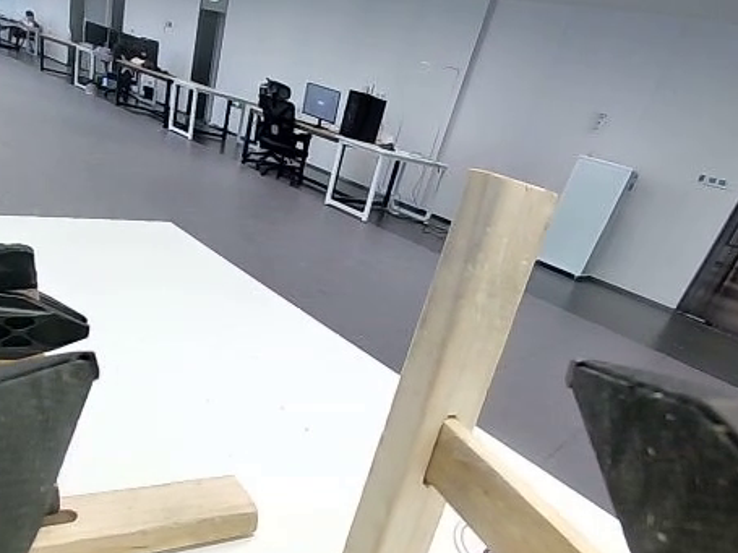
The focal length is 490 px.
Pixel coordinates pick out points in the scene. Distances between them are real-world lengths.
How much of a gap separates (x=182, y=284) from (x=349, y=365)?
9.08 inches

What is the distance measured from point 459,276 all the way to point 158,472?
0.779 feet

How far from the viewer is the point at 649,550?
70mm

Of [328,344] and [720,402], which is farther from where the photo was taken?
[328,344]

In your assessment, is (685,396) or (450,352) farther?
(450,352)

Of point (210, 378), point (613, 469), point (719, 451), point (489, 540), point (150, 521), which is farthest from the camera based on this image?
point (210, 378)

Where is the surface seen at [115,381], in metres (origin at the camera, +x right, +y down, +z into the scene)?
(-0.198, 0.082, 0.366)

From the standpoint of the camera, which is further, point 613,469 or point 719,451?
point 613,469

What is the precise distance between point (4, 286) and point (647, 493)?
10.17 inches

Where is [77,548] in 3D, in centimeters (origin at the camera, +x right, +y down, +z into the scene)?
(-14.3, 13.3, 21.9)

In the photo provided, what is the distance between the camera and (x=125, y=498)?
0.818 feet

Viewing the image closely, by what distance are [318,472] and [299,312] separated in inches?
11.36

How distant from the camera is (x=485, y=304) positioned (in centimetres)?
18.1

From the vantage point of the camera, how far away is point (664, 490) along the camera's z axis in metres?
0.068

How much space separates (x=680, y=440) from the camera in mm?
66

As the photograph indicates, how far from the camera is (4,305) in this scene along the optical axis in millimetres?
208

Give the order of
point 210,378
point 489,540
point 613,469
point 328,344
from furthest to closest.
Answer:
point 328,344 > point 210,378 > point 489,540 > point 613,469

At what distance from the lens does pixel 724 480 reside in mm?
59

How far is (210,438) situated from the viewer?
339 mm

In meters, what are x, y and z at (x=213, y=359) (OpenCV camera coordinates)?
(-0.145, 0.077, 0.443)

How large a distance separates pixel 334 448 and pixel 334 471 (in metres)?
0.027

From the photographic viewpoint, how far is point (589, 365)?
90 millimetres

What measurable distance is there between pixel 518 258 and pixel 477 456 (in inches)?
2.87
